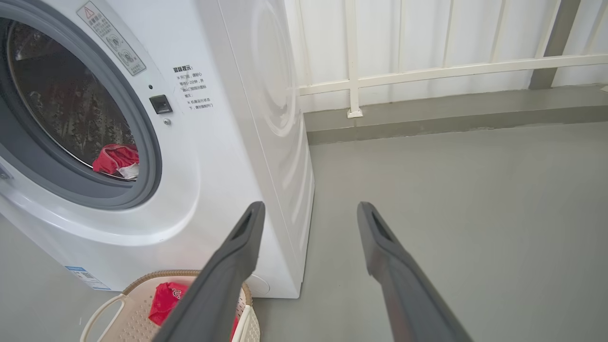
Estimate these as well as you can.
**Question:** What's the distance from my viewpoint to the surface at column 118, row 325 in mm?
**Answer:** 466 mm

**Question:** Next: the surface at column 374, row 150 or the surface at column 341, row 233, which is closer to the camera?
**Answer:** the surface at column 341, row 233

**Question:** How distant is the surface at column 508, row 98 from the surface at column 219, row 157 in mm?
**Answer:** 1412 mm

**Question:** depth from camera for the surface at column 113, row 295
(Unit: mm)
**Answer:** 661 mm

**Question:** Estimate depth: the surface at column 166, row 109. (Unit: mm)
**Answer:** 297 mm

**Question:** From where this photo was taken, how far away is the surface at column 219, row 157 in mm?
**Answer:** 312 mm

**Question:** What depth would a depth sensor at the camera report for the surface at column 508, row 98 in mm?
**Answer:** 1090 mm

